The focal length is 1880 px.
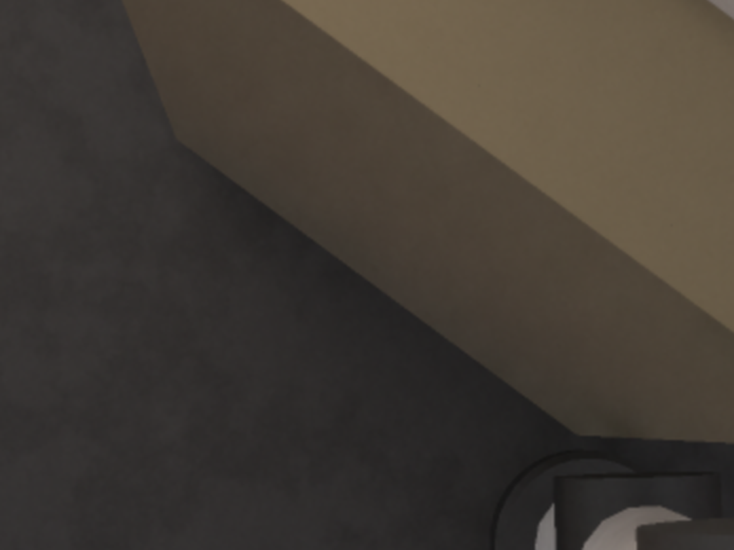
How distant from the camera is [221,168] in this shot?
0.971 meters

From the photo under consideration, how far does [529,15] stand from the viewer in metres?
0.476

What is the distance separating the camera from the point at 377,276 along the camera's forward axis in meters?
0.934

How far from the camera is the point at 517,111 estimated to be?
474 mm

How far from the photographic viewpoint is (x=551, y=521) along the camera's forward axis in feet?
3.014
